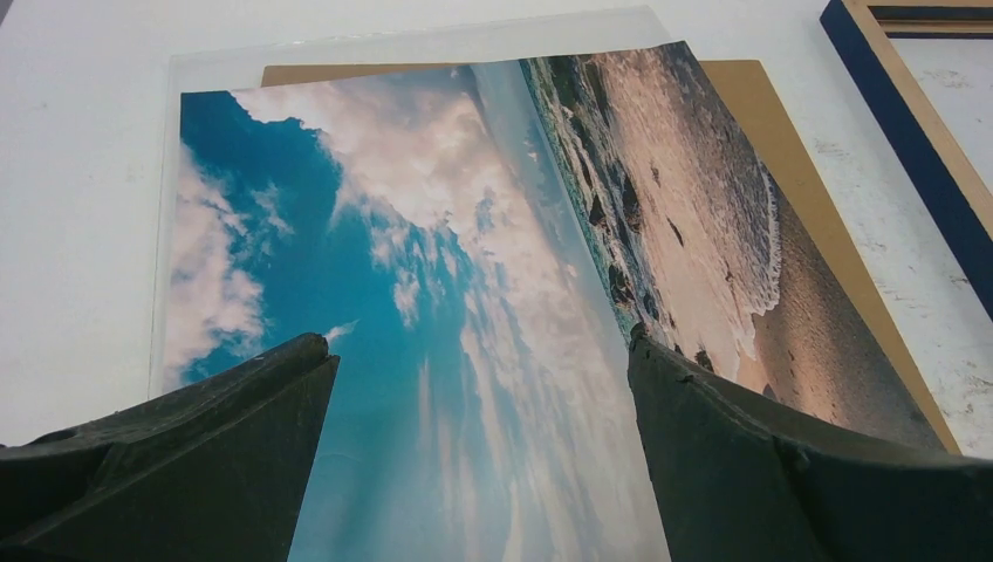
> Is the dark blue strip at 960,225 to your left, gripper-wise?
no
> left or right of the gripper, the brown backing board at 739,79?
right
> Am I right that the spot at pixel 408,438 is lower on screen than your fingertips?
yes
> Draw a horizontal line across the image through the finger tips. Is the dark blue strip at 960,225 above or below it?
above
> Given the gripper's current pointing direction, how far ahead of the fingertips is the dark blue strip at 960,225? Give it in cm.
around 10.6 centimetres
